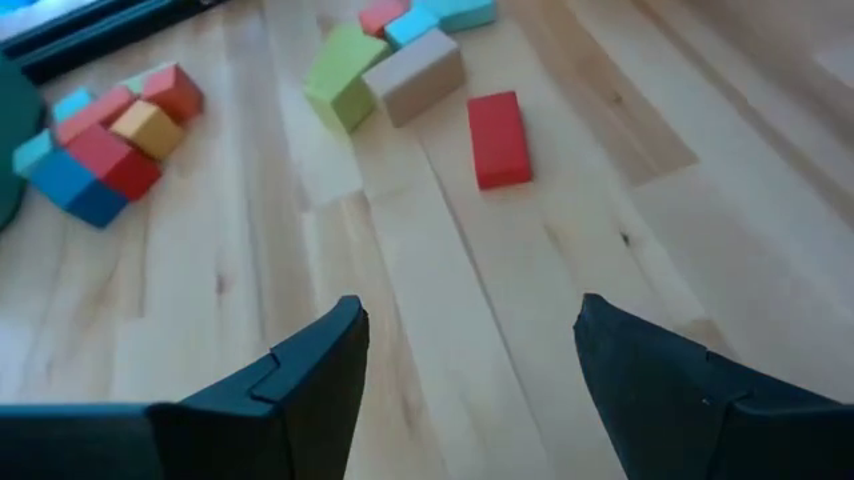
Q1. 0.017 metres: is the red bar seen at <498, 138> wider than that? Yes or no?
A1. yes

